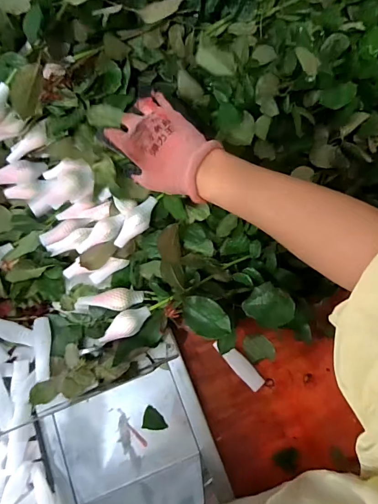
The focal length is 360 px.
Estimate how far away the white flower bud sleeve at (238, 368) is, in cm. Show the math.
Opposite edges: (216, 341), (260, 388)
Physical size ~ 9.5 cm
Size in pixels = sqrt((260 - 216)**2 + (388 - 341)**2) = 64 px
Depth = focal length * physical size / size in pixels = 360 * 9.5 / 64 = 53.4 cm
